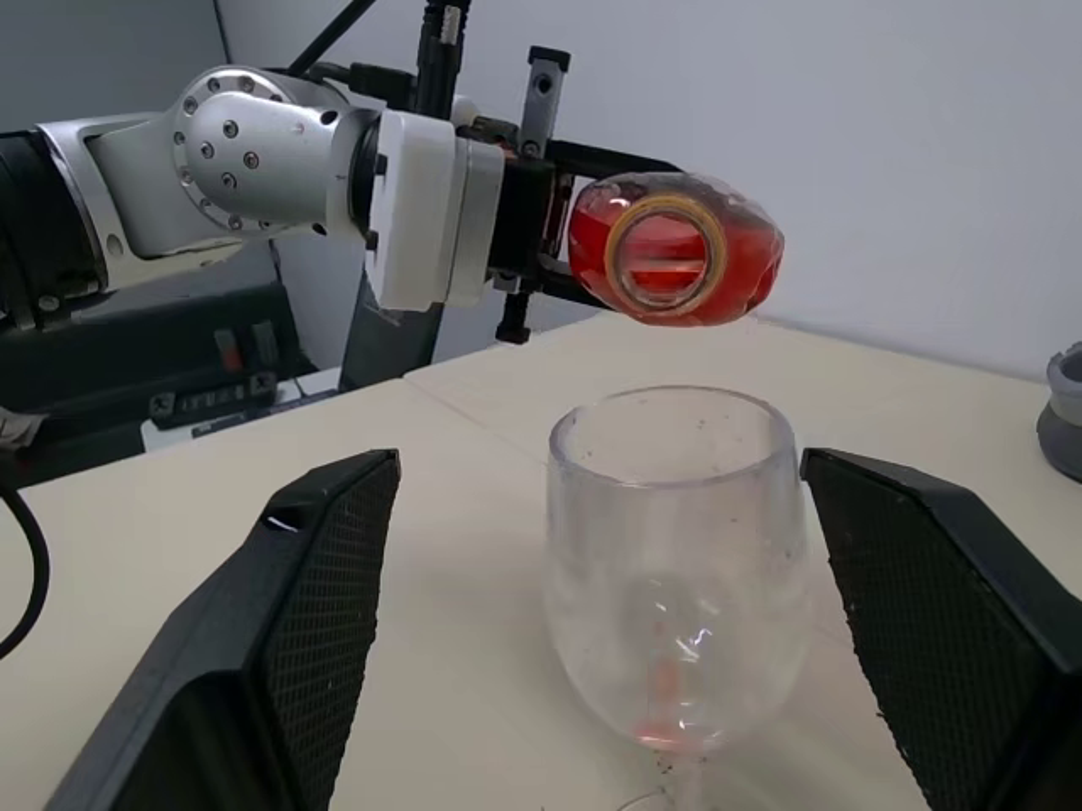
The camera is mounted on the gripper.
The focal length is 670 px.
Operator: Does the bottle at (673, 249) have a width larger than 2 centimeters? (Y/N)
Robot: Y
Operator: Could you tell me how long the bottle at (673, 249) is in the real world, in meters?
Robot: 0.061 meters
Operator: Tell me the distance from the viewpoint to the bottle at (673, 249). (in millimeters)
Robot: 185 millimeters
